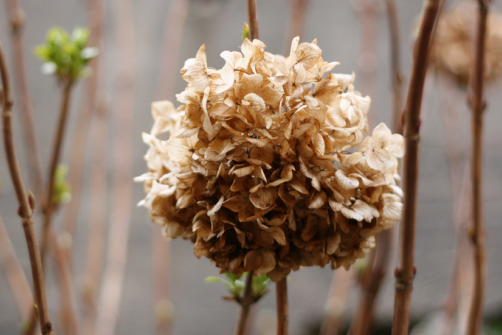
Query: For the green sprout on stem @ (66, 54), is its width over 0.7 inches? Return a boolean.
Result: true
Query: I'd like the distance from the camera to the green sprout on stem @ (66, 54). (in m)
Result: I'd say 0.354 meters.
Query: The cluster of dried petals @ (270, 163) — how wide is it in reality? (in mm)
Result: About 135 millimeters, judging by the image.
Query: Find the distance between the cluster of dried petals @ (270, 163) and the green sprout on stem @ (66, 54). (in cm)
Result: It's about 18.2 centimeters.
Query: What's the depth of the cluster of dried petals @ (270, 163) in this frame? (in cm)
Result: Around 25.1 centimeters.
